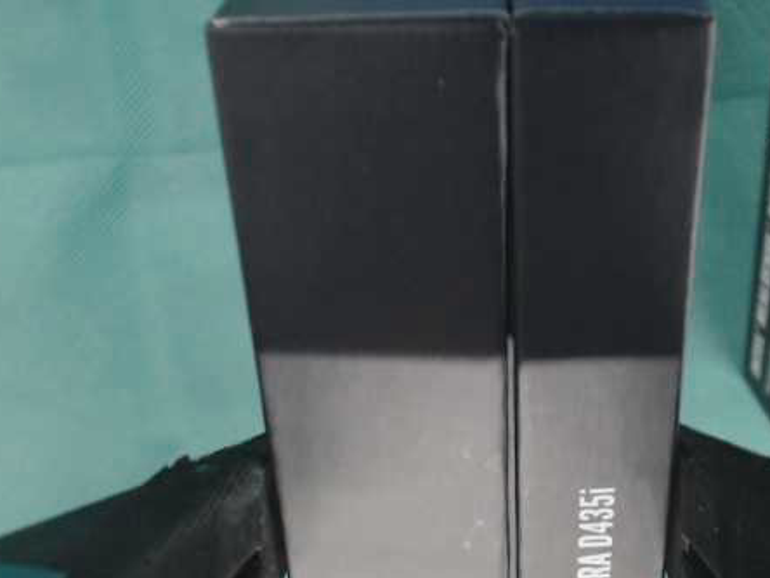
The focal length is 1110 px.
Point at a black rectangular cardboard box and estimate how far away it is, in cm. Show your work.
Pixel: (474, 400)
Endpoints: (262, 394), (678, 394)
Size in pixels = 678 − 262 = 416 px
Physical size ≈ 5.3 cm
Distance from the camera = focal length × physical size / size in pixels = 1110 × 5.3 / 416 = 14.1 cm
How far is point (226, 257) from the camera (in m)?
0.30
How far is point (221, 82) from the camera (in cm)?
11.8
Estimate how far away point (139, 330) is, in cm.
31.3
